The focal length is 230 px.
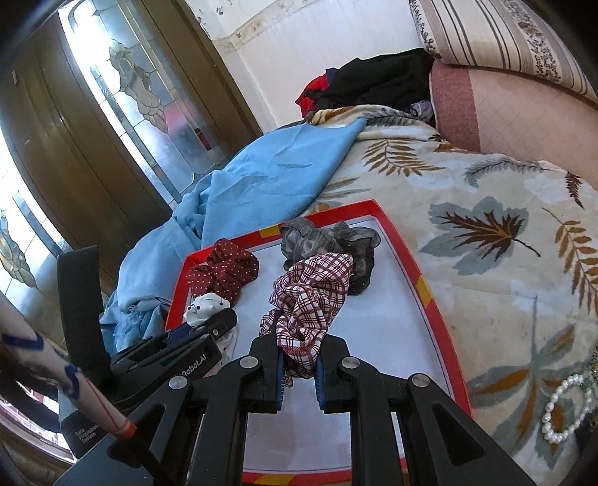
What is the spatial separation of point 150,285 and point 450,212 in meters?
0.413

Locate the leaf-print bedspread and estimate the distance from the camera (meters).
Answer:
[486, 224], 0.202 meters

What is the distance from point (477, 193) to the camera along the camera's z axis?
238 millimetres

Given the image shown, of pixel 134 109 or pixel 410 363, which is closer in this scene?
pixel 410 363

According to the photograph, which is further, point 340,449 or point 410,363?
point 410,363

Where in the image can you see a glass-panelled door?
(131, 94)

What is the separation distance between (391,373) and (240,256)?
0.195 metres

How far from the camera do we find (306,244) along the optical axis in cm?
18.7

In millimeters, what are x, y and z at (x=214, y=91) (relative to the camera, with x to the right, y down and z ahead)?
(-373, -771, 810)

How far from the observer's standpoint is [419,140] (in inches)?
14.99

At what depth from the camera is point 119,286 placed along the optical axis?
1.283ft

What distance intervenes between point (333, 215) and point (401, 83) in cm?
48.0

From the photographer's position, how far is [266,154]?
53.4cm

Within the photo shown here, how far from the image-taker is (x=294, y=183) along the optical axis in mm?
411

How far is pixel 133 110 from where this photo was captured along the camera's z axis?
0.601 metres

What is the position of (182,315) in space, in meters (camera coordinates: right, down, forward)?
(-0.141, 0.072, 0.256)

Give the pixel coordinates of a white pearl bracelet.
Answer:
[564,408]

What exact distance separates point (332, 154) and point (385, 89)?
291 millimetres

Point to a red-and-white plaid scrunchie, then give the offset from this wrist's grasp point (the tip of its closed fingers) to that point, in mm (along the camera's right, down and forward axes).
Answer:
(314, 292), offset (9, -19, -16)

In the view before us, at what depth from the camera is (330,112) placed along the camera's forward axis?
0.534 m

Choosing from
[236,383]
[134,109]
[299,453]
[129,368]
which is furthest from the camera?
[134,109]
